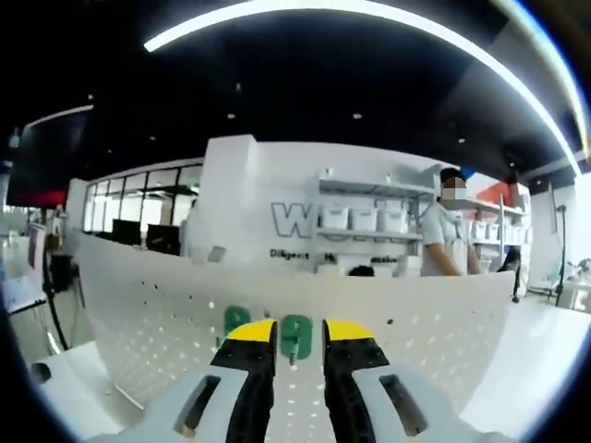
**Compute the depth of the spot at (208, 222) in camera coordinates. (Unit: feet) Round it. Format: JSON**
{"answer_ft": 8}

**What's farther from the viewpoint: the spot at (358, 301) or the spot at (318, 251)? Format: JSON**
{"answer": "spot at (318, 251)"}

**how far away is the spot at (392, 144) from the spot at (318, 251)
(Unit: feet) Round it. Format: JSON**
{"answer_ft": 6}

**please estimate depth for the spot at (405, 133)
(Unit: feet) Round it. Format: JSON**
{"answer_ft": 7}

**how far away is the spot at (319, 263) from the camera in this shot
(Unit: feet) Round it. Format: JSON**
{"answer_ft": 8}

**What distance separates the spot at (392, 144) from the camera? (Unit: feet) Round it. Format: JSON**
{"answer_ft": 8}

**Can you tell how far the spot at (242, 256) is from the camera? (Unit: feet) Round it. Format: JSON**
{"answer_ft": 8}

